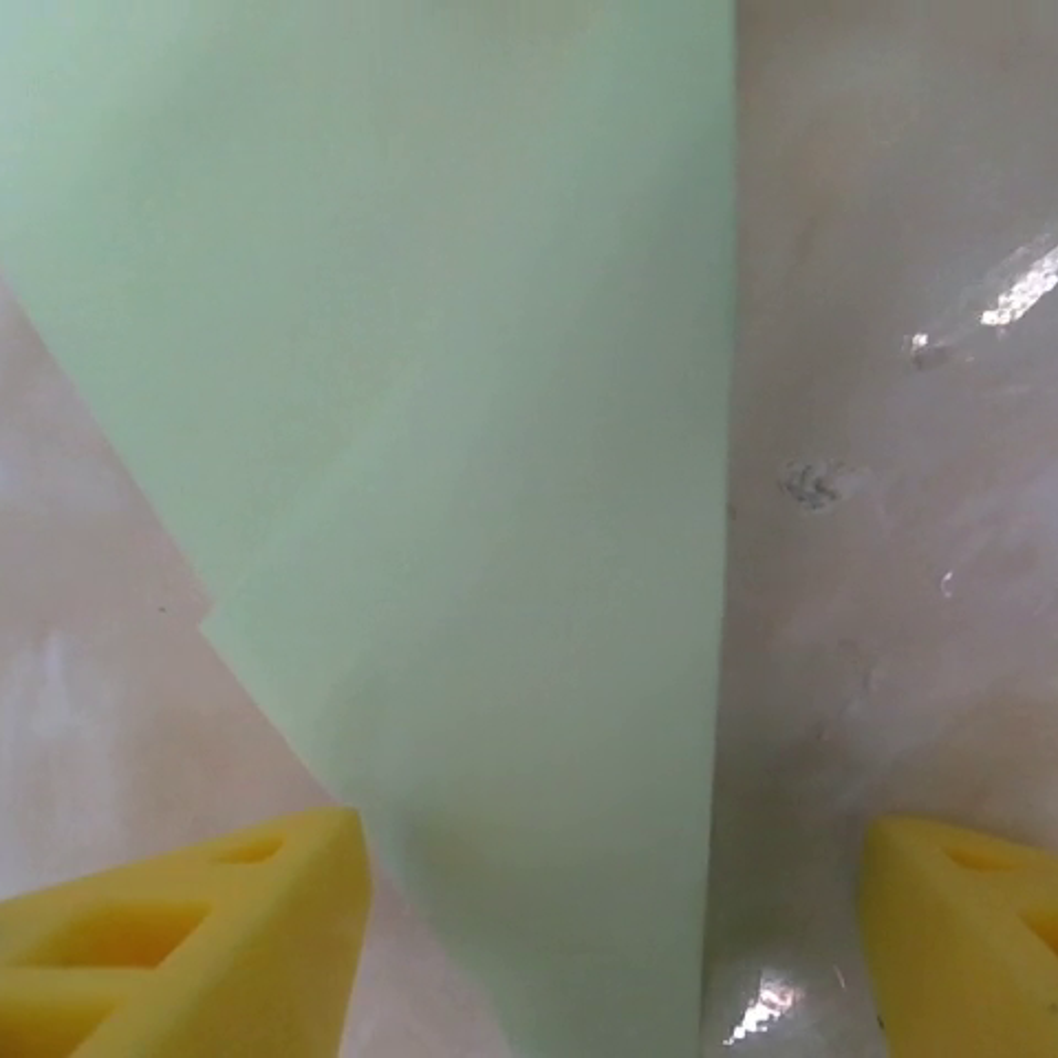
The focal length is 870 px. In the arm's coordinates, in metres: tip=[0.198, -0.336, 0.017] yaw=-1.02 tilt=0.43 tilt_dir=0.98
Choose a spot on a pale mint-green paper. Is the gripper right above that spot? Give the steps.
Pale mint-green paper: pixel (424, 428)
Spot straight below the gripper: (624, 830)
Offset right in the picture ≈ -0.025 m
Offset up in the picture ≈ 0.046 m
Picture right, in the arm's axes = (cos(yaw), sin(yaw)) = (cos(-1.02), sin(-1.02)) = (0.523, -0.852)
Picture up, in the arm's axes = (-sin(yaw), cos(yaw)) = (0.852, 0.523)
Move = offset right · picture right + offset up · picture up = -0.025 · (0.523, -0.852) + 0.046 · (0.852, 0.523) = (0.026, 0.045) m
New position = tip + move = (0.198, -0.336) + (0.026, 0.045) = (0.224, -0.291) m
Length of the move = √(0.026² + 0.045²) = 0.052 m
Lined up (within 0.02 m)? 0.052 ≥ 0.02, so no
